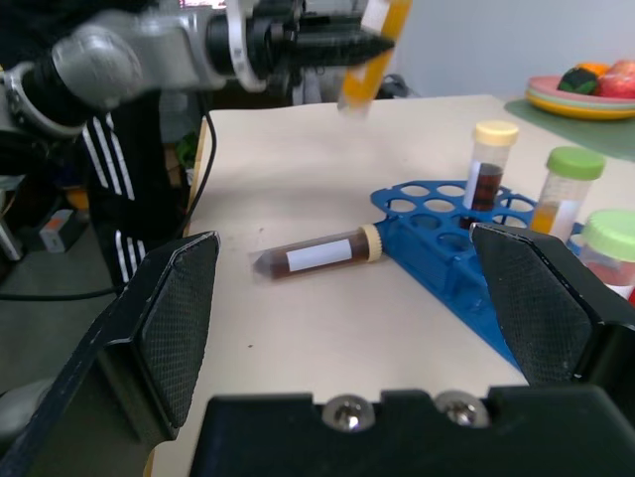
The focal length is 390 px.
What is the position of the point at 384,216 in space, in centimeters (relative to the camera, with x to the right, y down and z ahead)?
(7.8, -2.2, 42.3)

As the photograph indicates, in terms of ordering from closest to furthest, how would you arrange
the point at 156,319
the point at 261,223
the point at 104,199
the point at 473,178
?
the point at 156,319, the point at 473,178, the point at 261,223, the point at 104,199

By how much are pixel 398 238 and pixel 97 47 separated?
276 mm

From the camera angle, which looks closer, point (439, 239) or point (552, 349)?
point (552, 349)

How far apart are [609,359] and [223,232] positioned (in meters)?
0.373

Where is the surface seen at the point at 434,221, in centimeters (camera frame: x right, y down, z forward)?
(10.4, -1.3, 33.5)

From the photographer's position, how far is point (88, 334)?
0.207ft

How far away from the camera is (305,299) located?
323 millimetres

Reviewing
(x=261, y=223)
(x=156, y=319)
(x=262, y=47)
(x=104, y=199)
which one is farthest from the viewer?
(x=104, y=199)

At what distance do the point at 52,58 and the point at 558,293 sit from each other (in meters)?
0.365

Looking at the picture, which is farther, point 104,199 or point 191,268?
point 104,199

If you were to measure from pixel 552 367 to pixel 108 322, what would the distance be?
0.077 m

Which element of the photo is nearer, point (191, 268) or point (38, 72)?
point (191, 268)

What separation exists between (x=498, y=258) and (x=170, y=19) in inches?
11.32

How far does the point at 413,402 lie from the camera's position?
0.050 meters

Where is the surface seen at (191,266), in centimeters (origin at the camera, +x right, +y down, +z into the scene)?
(-2.6, 0.6, 8.4)

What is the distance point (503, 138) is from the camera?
306mm

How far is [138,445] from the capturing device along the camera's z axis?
0.066m

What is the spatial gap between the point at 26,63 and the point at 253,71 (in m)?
0.199

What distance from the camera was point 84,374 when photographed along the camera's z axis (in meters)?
0.057

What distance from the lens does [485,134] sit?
0.308 metres

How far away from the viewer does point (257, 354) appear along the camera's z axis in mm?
279

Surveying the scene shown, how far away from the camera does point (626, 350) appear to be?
0.197 ft
